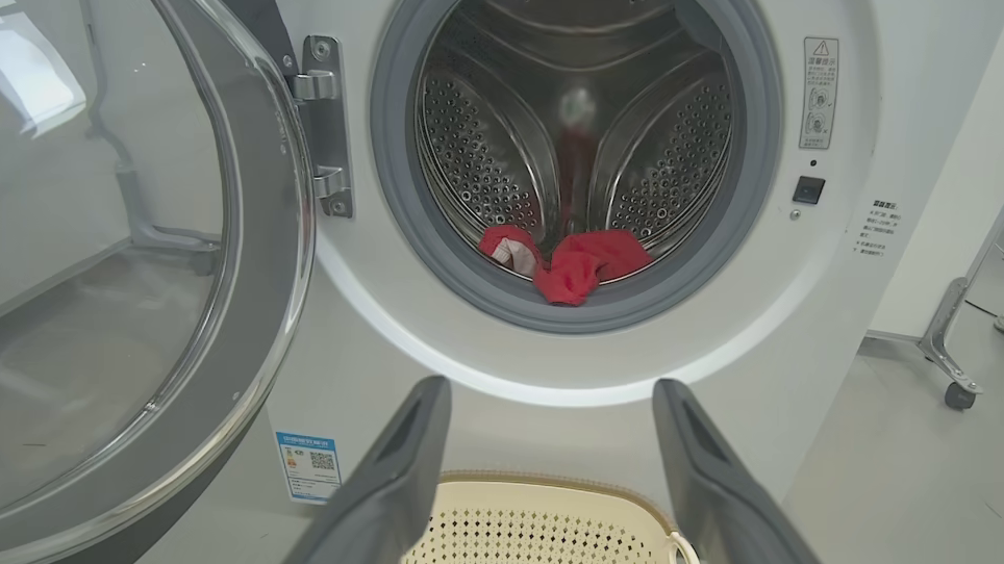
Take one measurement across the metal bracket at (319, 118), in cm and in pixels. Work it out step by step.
Real size ≈ 13.7 cm
Opposite edges: (312, 35), (328, 215)
Apparent size = √((328 − 312)² + (215 − 35)²) = 181 px
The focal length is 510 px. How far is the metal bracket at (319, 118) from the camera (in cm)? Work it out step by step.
Distance from the camera = focal length × real size / apparent size = 510 × 13.7 / 181 = 38.6 cm
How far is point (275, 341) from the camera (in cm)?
28.1
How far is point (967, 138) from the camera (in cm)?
92.1
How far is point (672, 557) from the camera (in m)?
0.48
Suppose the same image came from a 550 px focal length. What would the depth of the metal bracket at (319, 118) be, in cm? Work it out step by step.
Distance from the camera = focal length × real size / apparent size = 550 × 13.7 / 181 = 41.6 cm
